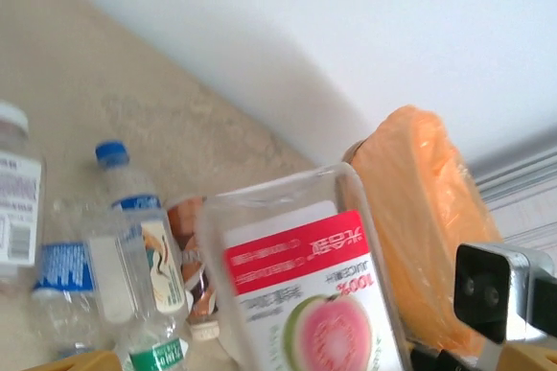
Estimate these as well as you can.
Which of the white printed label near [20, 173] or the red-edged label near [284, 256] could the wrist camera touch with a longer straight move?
the white printed label
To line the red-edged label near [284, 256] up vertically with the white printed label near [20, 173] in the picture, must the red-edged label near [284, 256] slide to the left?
yes
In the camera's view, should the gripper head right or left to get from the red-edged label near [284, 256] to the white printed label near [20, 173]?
left
